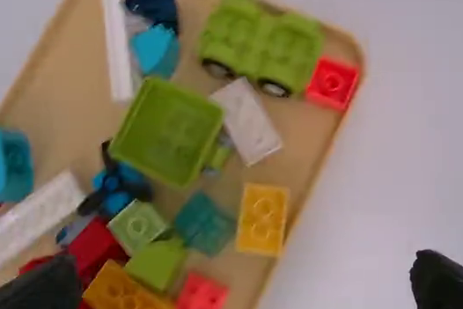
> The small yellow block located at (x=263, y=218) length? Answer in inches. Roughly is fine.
I'd guess 2 in.
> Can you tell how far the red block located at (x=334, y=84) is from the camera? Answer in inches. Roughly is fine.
Close to 10 in.
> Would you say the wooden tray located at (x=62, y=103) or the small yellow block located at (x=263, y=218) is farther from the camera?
The wooden tray, it's more distant.
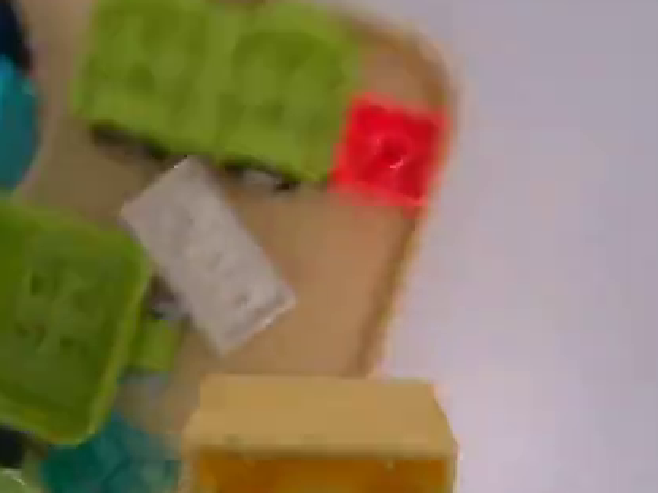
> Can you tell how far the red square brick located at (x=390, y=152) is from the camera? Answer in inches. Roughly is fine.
Close to 8 in.
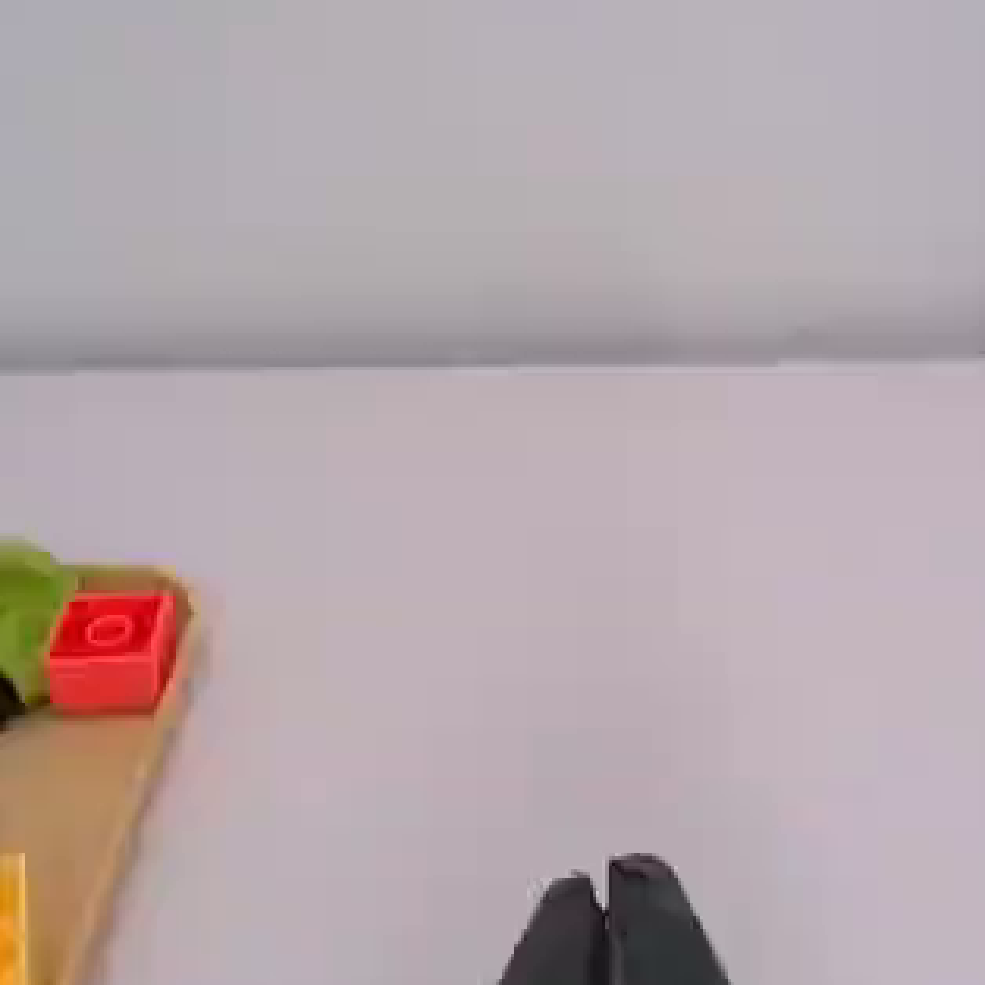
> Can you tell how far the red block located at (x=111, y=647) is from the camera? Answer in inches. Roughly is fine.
Close to 14 in.
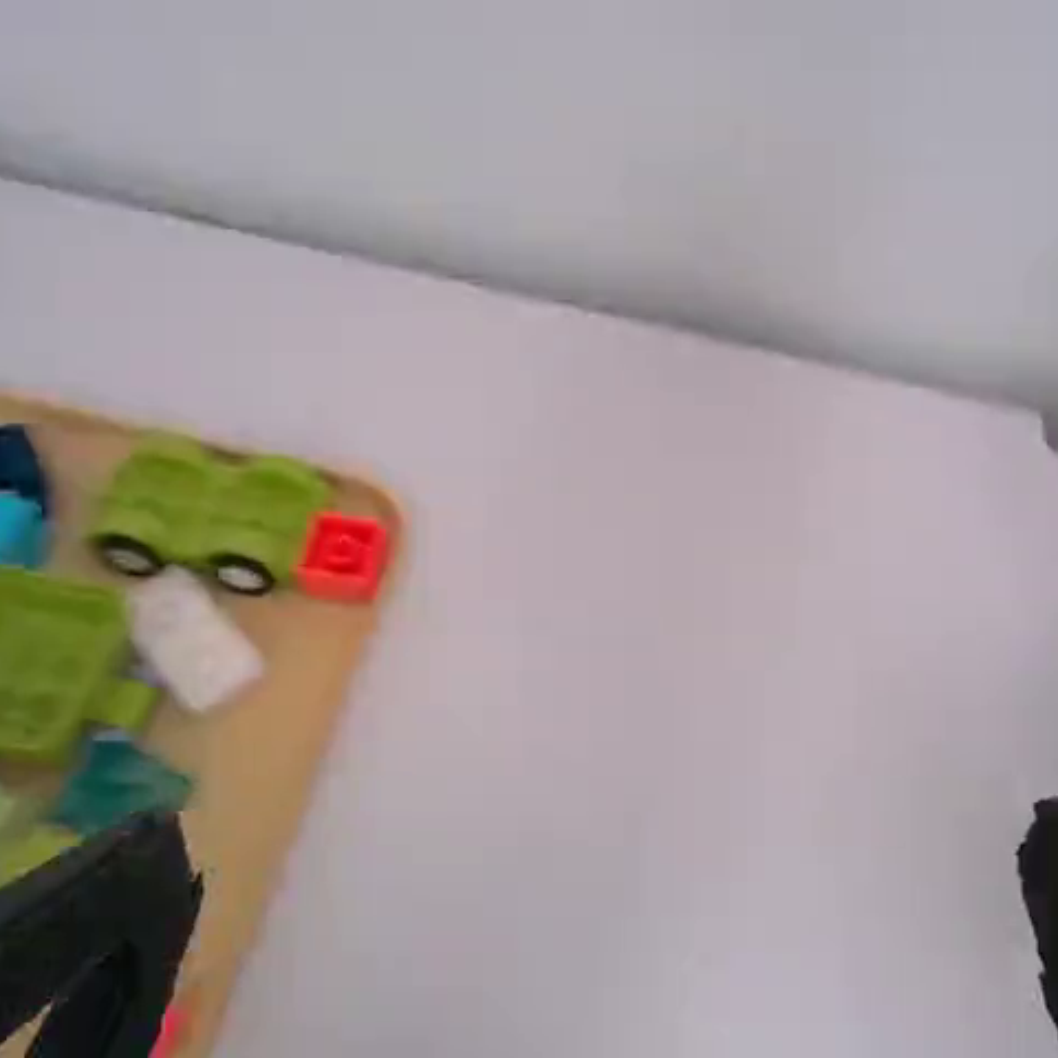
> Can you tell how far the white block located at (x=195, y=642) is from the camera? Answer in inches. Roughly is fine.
Close to 14 in.
